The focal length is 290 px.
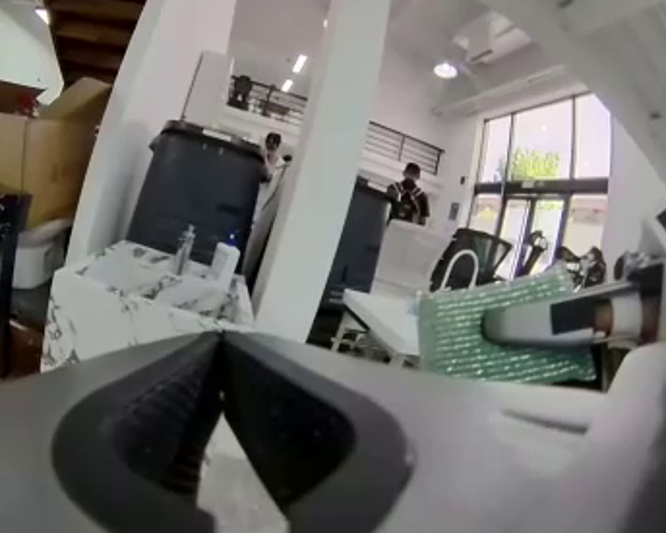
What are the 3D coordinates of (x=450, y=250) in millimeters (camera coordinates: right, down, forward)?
(733, -77, 1908)

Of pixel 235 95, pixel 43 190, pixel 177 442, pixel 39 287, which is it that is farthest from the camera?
pixel 235 95

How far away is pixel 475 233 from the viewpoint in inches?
75.62

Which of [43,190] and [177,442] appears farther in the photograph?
[43,190]

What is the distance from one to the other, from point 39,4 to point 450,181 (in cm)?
806.6

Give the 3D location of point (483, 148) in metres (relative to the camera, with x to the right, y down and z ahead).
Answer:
(3.681, -2.541, 6.648)

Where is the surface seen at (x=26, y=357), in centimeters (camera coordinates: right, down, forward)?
(-116.0, 47.3, 76.7)

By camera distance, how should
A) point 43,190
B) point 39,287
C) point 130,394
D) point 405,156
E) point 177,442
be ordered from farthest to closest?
point 405,156 → point 39,287 → point 43,190 → point 177,442 → point 130,394

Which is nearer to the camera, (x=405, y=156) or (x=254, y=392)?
(x=254, y=392)

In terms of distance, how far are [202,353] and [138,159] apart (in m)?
1.59

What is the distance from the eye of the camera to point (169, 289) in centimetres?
81.9

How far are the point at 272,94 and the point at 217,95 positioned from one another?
3.73m

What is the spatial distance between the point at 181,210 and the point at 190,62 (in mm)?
1343

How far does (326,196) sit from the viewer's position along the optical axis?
102.7 centimetres

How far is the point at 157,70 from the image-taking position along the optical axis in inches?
40.45

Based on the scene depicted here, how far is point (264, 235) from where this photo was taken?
1.57 metres

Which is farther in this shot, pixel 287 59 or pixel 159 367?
pixel 287 59

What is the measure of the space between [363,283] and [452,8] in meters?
4.92

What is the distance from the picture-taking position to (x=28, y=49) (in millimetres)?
1568

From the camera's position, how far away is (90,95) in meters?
0.72

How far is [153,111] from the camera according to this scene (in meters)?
1.19

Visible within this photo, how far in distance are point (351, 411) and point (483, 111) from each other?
799.2 centimetres

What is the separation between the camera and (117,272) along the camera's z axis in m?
0.75
